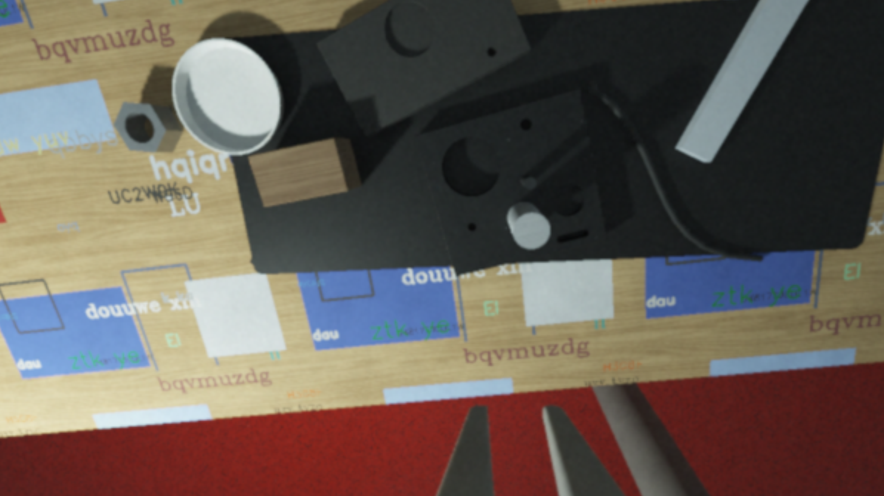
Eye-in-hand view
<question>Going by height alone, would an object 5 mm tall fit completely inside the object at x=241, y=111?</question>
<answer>Yes</answer>
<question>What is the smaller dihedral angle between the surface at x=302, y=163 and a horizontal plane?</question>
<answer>0 degrees</answer>
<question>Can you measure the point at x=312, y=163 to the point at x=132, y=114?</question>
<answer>163 mm</answer>
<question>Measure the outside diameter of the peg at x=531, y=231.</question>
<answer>26 mm</answer>
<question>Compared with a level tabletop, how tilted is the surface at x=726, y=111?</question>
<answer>0 degrees</answer>
